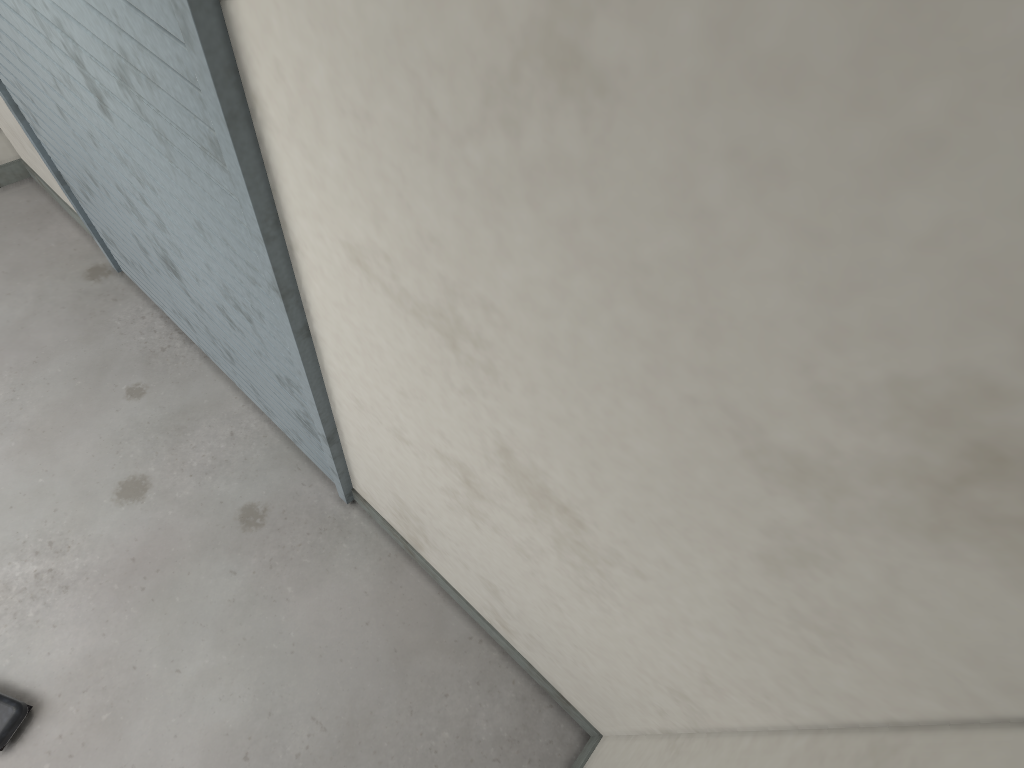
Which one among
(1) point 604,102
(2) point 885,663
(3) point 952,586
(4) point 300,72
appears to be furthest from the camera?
(4) point 300,72

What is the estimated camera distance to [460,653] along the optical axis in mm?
2232

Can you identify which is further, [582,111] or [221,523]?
[221,523]

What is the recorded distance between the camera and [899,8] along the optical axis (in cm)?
33.6

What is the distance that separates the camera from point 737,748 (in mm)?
1118

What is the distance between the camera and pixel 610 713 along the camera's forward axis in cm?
177.8

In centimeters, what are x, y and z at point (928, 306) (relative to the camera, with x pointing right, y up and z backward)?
(32.9, 6.1, -42.5)

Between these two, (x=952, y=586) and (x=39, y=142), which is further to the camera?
(x=39, y=142)

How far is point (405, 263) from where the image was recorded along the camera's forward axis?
93.2cm

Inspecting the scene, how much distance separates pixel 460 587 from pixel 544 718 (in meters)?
0.61

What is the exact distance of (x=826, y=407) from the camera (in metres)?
0.54

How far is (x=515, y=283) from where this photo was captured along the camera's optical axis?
0.76 metres

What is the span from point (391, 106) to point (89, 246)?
3379 millimetres

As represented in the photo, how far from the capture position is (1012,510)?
476 mm

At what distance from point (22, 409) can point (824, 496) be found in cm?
330.5

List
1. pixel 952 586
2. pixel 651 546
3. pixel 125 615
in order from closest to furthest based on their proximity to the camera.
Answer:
pixel 952 586, pixel 651 546, pixel 125 615

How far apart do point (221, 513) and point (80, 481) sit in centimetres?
64.4

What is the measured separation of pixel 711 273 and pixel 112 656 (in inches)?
101.66

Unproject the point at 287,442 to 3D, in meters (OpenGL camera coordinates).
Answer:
(-1.103, -0.288, -2.639)

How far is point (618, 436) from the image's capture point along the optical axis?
812mm

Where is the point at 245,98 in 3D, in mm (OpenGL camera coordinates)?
(-477, 511, -961)

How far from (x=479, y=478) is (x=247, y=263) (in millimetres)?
851
